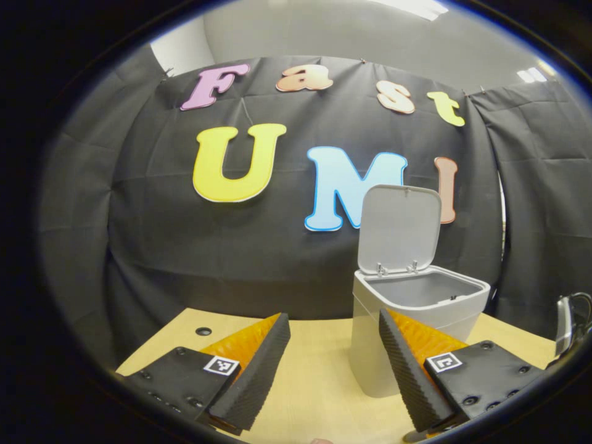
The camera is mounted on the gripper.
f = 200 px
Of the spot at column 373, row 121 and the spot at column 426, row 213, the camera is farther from the spot at column 373, row 121.
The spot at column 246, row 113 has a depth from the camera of 26.0 inches.
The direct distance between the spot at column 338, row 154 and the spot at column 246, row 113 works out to 16.5 inches.
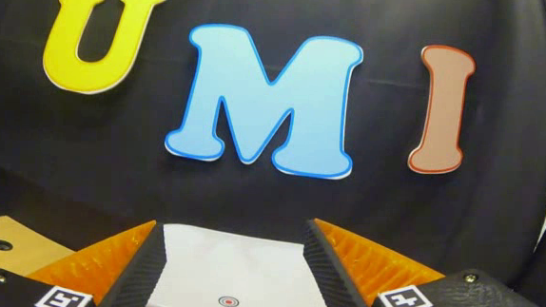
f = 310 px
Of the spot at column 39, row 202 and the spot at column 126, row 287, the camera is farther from the spot at column 39, row 202.
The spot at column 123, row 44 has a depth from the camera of 20.5 inches.
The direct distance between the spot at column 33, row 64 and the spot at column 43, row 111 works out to 5.5 inches.
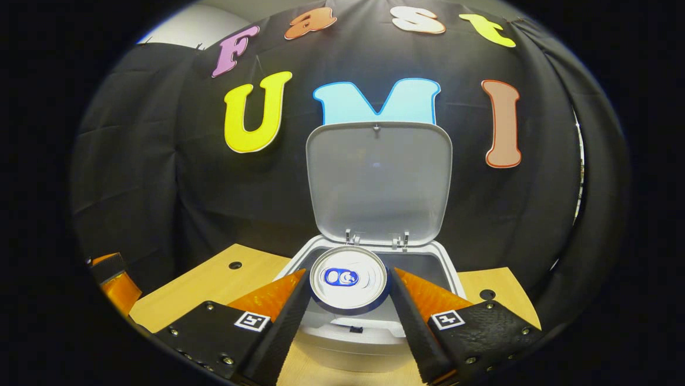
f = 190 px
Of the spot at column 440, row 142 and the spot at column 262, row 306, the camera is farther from the spot at column 440, row 142.
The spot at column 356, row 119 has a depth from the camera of 17.1 inches.
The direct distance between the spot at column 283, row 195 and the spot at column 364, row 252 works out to 18.8 inches.
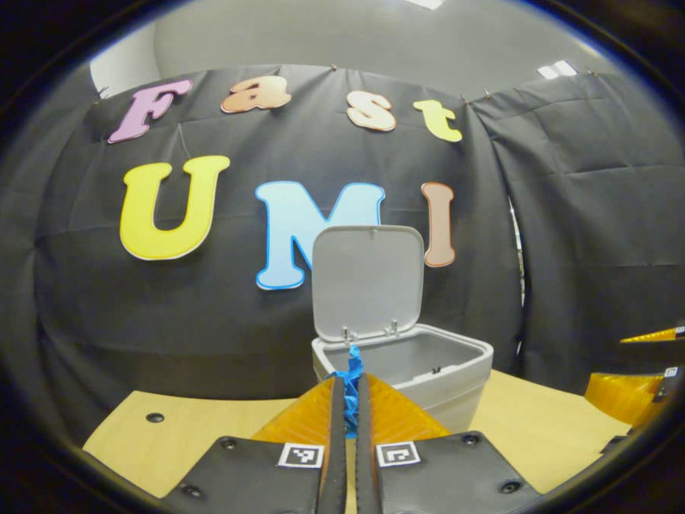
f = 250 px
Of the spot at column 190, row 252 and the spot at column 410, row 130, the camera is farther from the spot at column 410, row 130.
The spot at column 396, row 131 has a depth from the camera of 31.6 inches.
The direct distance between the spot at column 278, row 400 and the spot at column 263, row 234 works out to 21.8 inches.
